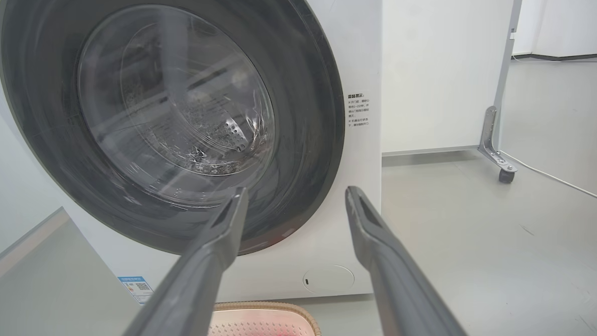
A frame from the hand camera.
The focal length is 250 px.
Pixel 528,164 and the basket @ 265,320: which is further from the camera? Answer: pixel 528,164
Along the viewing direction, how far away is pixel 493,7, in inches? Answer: 32.1
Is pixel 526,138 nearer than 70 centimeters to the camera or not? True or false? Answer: False.
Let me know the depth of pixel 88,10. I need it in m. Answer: 0.322
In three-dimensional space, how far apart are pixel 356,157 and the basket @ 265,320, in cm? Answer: 35.4
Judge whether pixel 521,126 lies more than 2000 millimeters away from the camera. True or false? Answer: False.
